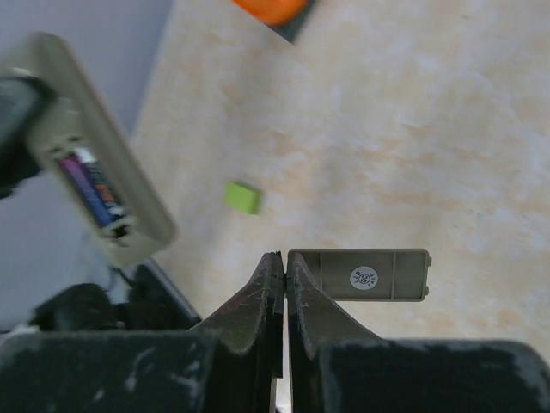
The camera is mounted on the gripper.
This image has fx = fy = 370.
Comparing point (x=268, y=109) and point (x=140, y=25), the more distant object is point (x=140, y=25).
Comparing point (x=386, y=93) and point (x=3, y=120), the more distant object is point (x=386, y=93).
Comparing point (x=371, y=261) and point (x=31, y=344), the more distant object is point (x=371, y=261).
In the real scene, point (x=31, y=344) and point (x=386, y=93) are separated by 13.1 in, point to point.
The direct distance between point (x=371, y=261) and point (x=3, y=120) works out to 7.6 in.
